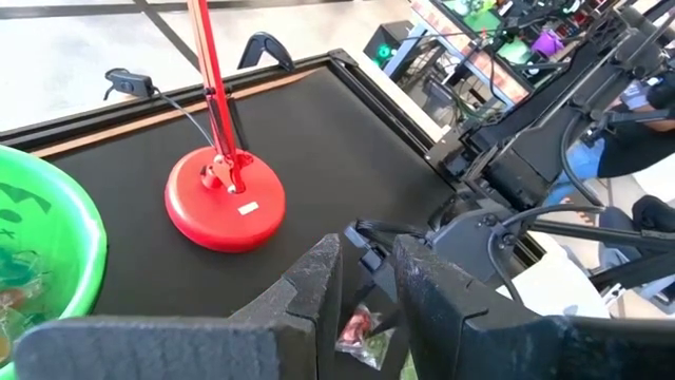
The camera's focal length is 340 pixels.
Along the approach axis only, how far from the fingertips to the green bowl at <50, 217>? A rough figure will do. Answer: About 5 in along the axis.
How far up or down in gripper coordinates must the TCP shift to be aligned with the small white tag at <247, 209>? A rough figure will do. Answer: Move the gripper 4 in down.
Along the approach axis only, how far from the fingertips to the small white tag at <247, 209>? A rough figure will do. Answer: About 12 in along the axis.
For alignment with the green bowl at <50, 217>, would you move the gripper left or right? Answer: From what I can see, left.
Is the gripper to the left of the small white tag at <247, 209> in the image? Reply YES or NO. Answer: NO.
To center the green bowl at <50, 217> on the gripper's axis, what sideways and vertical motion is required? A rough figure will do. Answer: Move the gripper 9 in left and 2 in down.
